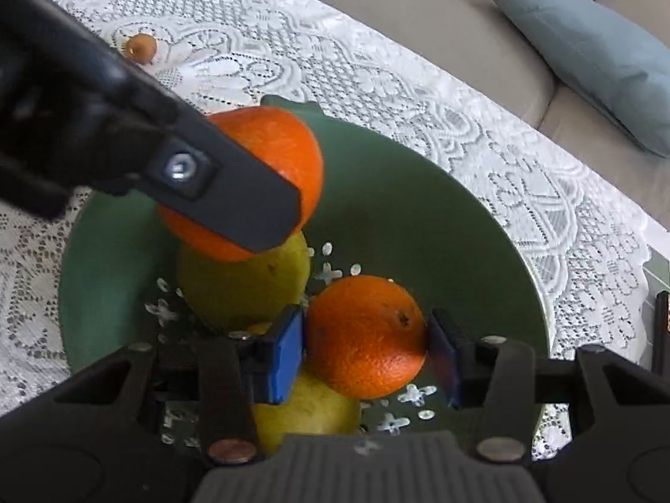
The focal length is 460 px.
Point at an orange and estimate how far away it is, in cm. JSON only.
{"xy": [366, 339], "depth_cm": 13.3}
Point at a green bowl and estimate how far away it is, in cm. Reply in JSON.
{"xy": [393, 215], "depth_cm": 24.7}
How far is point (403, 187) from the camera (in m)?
0.240
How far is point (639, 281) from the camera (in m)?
0.381
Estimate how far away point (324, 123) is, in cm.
23.1
